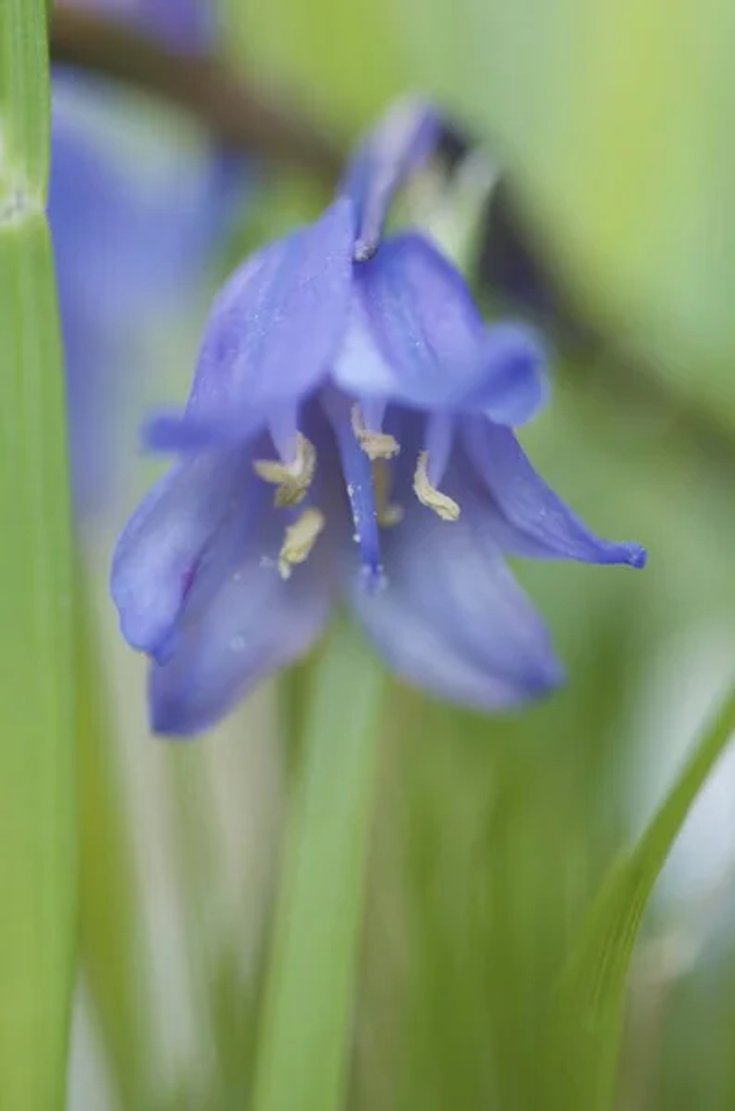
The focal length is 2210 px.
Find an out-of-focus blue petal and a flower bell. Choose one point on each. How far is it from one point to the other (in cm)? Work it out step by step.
Out-of-focus blue petal: pixel (456, 608), depth: about 8.5 cm
Flower bell: pixel (350, 467), depth: about 8.4 cm
Offset across the image: about 0.7 cm
Depth offset = 8.5 - 8.4 = 0.1 cm
Total distance = sqrt(offset across the image^2 + depth offset^2) = sqrt(0.7^2 + 0.1^2) = 0.7 cm
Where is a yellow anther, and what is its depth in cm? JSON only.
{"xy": [289, 473], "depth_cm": 8.3}
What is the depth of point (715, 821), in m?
0.123
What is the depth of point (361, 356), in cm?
7.7
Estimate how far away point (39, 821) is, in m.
0.072
